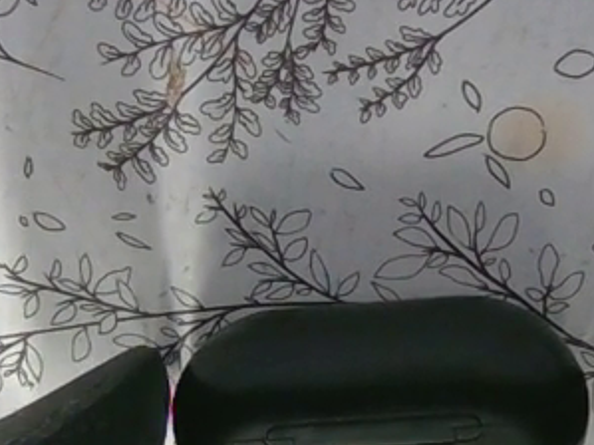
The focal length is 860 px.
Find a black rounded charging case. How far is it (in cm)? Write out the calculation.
Position in the image: (366, 414)
Edges: (173, 426), (587, 402)
Apparent size = sqrt((587 - 173)**2 + (426 - 402)**2) = 415 px
True size ~ 6.7 cm
Depth = focal length * true size / apparent size = 860 * 6.7 / 415 = 13.9 cm
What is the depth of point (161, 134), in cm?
13.4
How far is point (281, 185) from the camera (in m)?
0.138
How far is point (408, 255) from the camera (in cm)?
14.3
